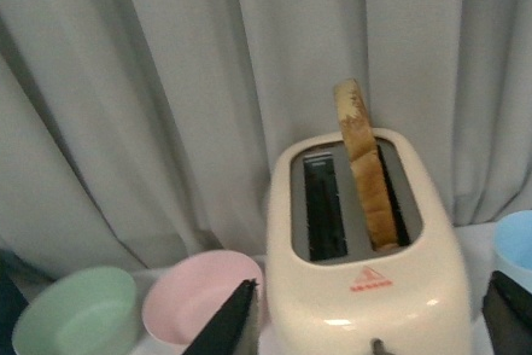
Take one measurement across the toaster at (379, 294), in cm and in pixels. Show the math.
True size ≈ 12.1 cm
Opposite edges: (268, 304), (468, 287)
Apparent size = √((468 − 268)² + (304 − 287)²) = 201 px
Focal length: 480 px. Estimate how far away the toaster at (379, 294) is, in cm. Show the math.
Distance from the camera = focal length × true size ÷ apparent size = 480 × 12.1 ÷ 201 = 28.9 cm
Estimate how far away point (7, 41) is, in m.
0.381
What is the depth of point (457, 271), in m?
0.281
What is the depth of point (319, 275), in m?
0.297
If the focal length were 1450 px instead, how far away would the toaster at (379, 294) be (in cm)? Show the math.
Distance from the camera = focal length × true size ÷ apparent size = 1450 × 12.1 ÷ 201 = 87.3 cm
